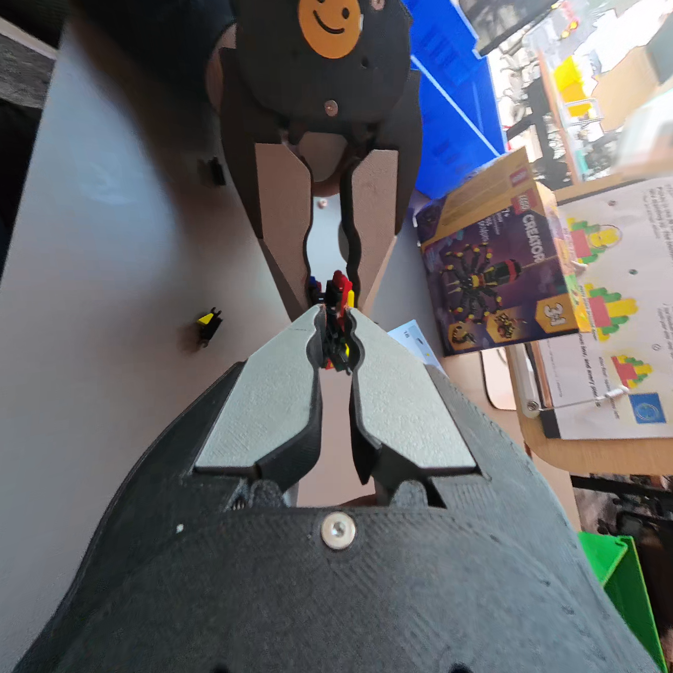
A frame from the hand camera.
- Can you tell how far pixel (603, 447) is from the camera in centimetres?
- 31.1 cm.
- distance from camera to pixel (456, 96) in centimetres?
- 45.1 cm.
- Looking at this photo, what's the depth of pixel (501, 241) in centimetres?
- 30.5 cm.
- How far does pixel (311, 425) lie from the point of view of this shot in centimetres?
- 7.3 cm.
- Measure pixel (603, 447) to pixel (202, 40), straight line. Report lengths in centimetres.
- 51.9 cm.
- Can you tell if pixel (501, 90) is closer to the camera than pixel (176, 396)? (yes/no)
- No.
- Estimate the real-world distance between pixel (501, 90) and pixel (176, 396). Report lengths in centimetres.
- 509.8 cm.
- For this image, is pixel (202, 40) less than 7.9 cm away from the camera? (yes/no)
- No.
